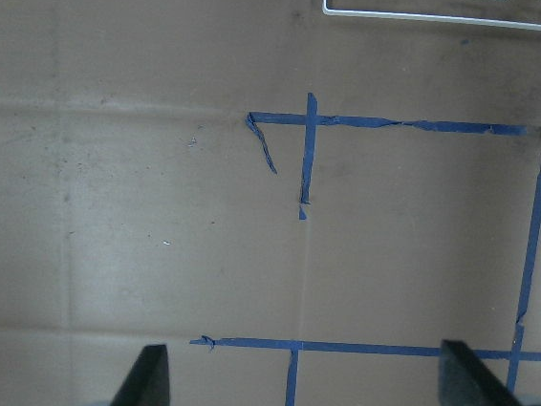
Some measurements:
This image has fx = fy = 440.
Point (x=204, y=3) has a depth from the camera of 419 mm.
Going straight from point (x=469, y=233) to point (x=70, y=317) covers 429 mm.
Along the camera's viewing axis, point (x=70, y=317) is 477 mm out.
The camera is separated from point (x=286, y=162) by 446 mm.
Point (x=49, y=312) appears at a camera distance of 476 mm.
